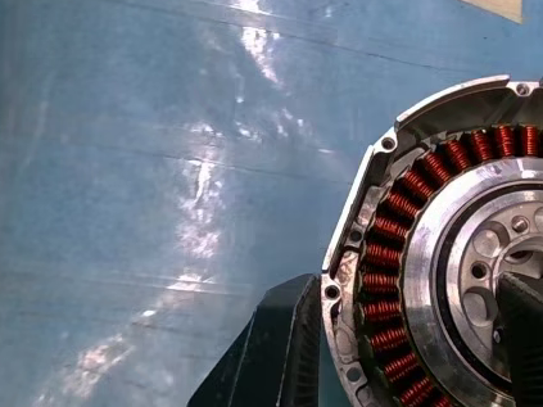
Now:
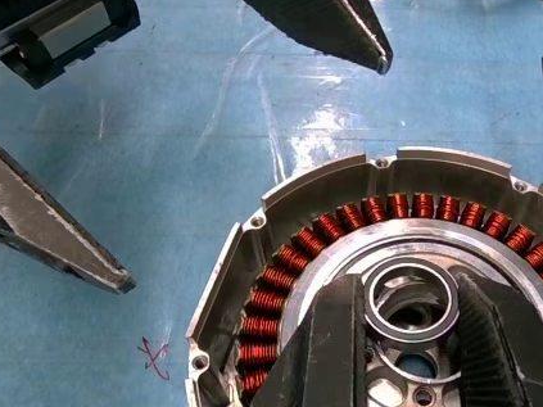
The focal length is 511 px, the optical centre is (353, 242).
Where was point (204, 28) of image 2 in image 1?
out of view
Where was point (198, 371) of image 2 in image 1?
moved
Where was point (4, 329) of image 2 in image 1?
out of view
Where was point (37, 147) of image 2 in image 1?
out of view
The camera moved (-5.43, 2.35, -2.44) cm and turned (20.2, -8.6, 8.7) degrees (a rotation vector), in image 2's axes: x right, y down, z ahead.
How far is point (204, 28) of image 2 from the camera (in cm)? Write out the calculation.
Match in image 1: out of view, so can't triangulate
Estimated depth: about 22.3 cm
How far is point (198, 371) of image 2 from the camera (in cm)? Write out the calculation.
Match in image 1: it moved, so can't triangulate
Estimated depth: about 9.6 cm
